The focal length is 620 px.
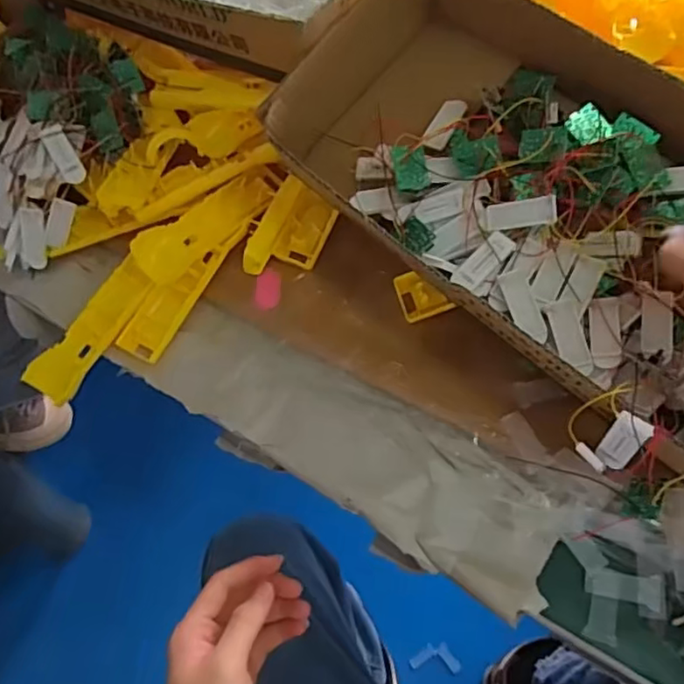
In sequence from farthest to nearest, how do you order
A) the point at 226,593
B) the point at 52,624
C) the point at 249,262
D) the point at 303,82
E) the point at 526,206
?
the point at 52,624 → the point at 249,262 → the point at 303,82 → the point at 526,206 → the point at 226,593

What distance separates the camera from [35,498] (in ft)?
4.01

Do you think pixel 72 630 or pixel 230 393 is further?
pixel 72 630

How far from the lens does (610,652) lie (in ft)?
1.36

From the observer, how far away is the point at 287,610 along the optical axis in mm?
438

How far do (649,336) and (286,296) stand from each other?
11.90 inches

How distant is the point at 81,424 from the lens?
1.25m

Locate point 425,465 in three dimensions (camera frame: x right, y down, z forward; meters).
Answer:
(0.065, 0.095, 0.480)

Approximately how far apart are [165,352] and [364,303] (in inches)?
7.22

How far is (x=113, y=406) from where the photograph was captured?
127.8cm

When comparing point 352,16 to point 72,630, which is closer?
point 352,16

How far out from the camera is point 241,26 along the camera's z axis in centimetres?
51.2

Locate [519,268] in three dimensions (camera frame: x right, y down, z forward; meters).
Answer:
(0.132, -0.056, 0.456)

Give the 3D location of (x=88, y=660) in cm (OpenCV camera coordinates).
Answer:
(-52.2, 65.5, 131.1)

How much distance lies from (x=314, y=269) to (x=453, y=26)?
0.26 m

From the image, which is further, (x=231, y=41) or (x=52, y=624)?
(x=52, y=624)

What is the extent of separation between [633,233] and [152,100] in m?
0.48

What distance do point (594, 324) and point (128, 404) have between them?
3.514ft

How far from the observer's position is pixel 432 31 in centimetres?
56.7

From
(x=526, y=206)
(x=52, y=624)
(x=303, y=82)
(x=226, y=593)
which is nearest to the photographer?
(x=226, y=593)

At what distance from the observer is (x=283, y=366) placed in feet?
1.76

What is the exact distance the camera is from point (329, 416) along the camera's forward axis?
511mm

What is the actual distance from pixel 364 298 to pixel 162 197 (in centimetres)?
22.2
